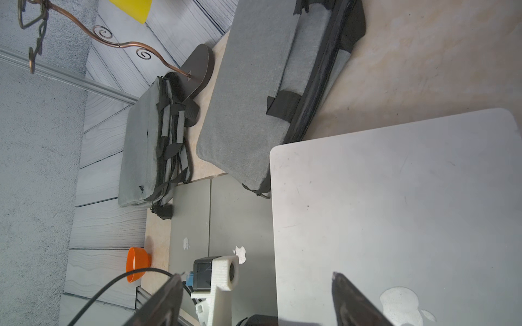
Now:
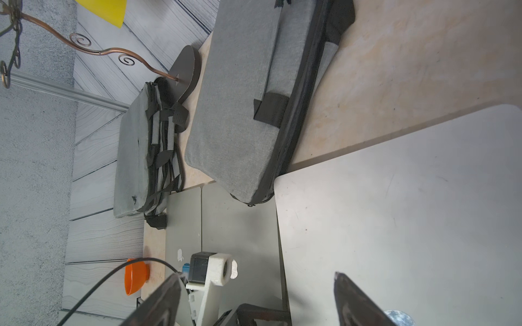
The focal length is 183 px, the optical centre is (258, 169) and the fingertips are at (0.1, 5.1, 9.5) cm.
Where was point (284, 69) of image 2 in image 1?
[298, 70]
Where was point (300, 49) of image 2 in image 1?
[314, 53]
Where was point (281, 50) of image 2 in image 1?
[296, 53]
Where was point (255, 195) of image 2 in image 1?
[263, 183]
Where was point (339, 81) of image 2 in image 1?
[349, 87]
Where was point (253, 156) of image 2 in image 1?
[265, 148]
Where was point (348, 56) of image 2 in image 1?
[358, 65]
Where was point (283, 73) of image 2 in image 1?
[297, 73]
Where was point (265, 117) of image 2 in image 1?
[277, 112]
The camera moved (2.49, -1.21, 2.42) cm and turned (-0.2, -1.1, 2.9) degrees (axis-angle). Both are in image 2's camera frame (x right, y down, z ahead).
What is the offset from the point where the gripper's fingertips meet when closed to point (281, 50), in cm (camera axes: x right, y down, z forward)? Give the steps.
In image 1: (296, 53)
Lens distortion: small, but non-square pixels can throw off triangulation
Depth ≈ 24.0 cm
Right of the camera ≈ 3.1 cm
Down from the camera ≈ -14.6 cm
Offset = (right, down, depth) − fingertips = (3.1, -14.6, 24.0) − (0.1, 5.1, 9.5) = (3.0, -19.7, 14.5) cm
Between the fingers? no
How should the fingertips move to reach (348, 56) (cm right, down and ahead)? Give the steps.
In image 1: (358, 65)
Lens distortion: small
Without the rotation = (358, 65) rotated by (0.2, 1.1, -2.9) degrees = (357, 58)
Parallax in x = 357 − 348 = 9 px, too small to triangulate
Depth ≈ 21.6 cm
Right of the camera ≈ 10.7 cm
Down from the camera ≈ -12.5 cm
Offset = (right, down, depth) − fingertips = (10.7, -12.5, 21.6) − (0.1, 5.1, 9.5) = (10.6, -17.6, 12.1) cm
Between the fingers? no
